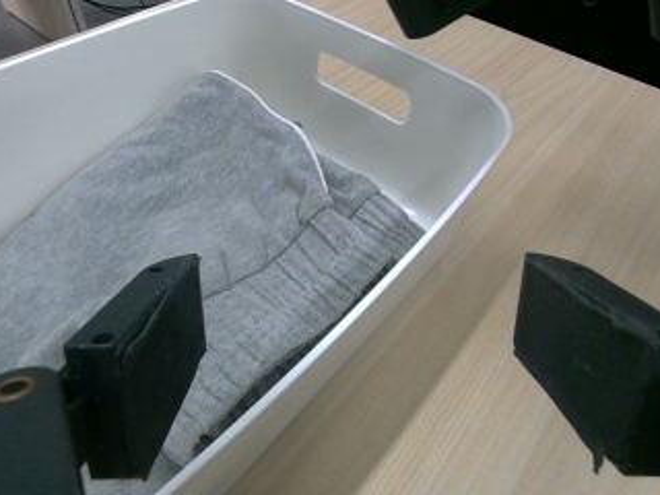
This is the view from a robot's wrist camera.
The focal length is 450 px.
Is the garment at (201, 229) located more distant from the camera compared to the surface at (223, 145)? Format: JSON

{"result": false}

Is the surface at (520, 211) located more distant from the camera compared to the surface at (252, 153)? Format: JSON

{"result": true}

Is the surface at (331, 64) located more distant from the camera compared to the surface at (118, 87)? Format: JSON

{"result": true}

